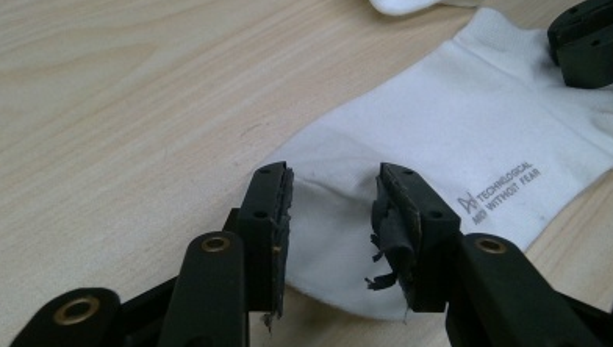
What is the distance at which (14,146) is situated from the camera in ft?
0.381

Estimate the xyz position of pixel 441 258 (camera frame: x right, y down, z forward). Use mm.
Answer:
(28, 18, 71)

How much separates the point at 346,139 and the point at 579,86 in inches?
4.45

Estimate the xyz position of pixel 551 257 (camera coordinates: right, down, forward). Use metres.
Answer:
(0.085, 0.029, 0.117)

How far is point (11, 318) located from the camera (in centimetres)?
9.3

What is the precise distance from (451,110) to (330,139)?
6.0 cm

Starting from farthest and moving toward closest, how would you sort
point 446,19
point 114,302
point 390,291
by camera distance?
point 446,19
point 390,291
point 114,302

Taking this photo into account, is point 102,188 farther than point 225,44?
No

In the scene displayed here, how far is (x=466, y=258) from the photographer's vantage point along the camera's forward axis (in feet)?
0.211

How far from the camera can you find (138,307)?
6.1 cm

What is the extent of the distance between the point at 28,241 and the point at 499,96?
0.183 metres

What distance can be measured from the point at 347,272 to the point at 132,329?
0.176ft

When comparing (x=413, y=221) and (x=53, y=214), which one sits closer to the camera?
(x=413, y=221)

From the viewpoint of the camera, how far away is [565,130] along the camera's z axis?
0.141 meters

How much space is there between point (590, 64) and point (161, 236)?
0.579 feet

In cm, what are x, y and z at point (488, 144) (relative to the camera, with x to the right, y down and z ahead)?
(7.2, -1.1, 13.5)

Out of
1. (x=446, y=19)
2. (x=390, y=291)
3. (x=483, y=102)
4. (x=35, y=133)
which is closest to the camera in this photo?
(x=390, y=291)

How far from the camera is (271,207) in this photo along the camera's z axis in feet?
0.247

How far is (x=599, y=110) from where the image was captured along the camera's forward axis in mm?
145

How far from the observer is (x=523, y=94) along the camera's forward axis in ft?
0.487

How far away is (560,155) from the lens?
0.444 ft

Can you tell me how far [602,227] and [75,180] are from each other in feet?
0.618

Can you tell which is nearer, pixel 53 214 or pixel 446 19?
pixel 53 214
